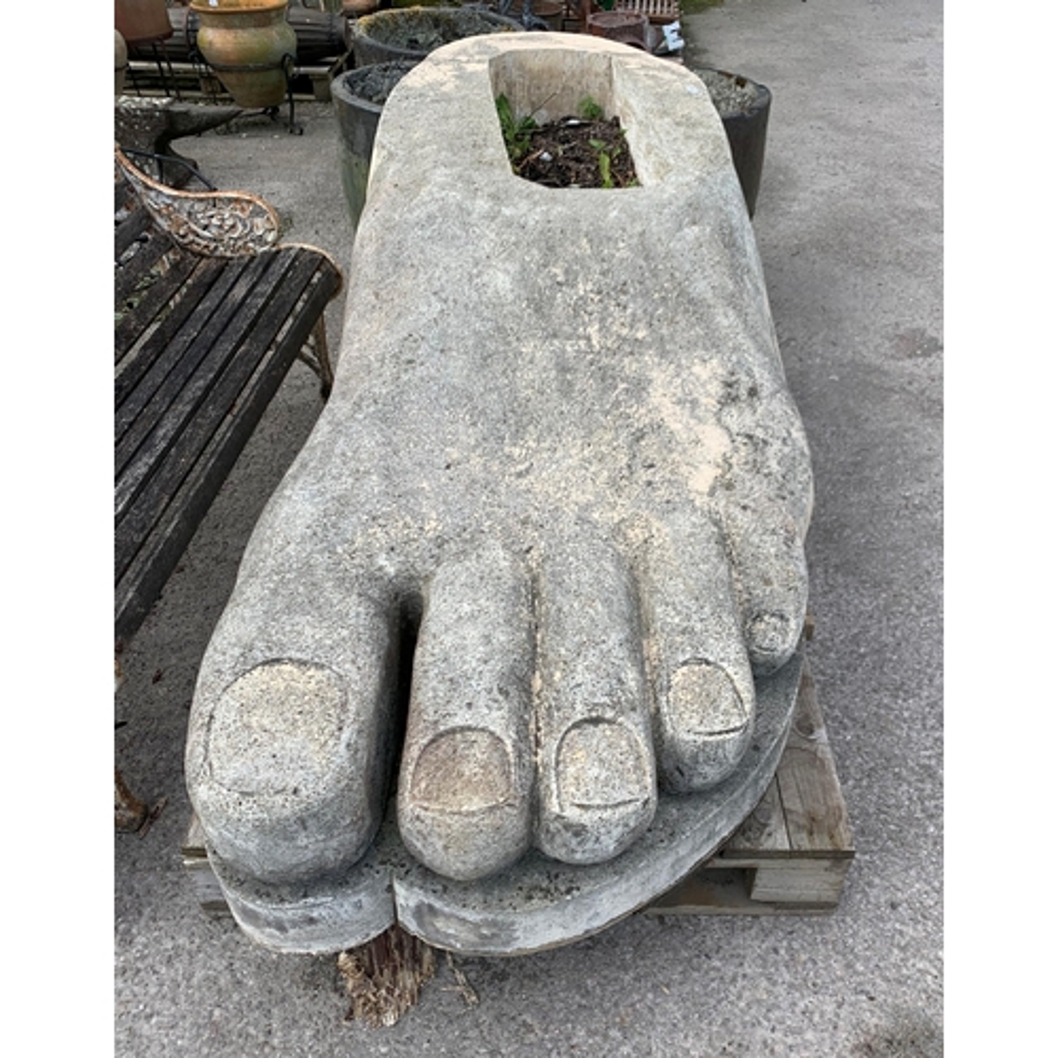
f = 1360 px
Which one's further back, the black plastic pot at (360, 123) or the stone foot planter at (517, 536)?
The black plastic pot
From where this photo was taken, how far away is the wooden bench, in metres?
Roughly 2.41 metres
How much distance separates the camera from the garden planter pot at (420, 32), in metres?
Roughly 4.27 metres
